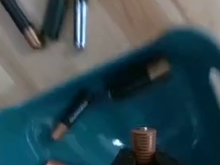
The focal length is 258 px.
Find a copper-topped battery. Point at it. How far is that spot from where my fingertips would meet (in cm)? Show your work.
Where the fingertips would meet: pixel (144, 160), depth: about 10.9 cm
Copper-topped battery: pixel (142, 157), depth: about 9.7 cm
Ahead = object depth - fingertip depth = 9.7 - 10.9 = -1.2 cm
Right of the fingertips: about -0.2 cm
Down from the fingertips: about -0.3 cm
Straight-line distance = sqrt(ahead^2 + right^2 + down^2) = sqrt((-1.2)^2 + (-0.2)^2 + (-0.3)^2) = 1.3 cm
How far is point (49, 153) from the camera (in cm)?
20.4
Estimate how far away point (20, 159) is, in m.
0.19
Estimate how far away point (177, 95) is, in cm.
20.4
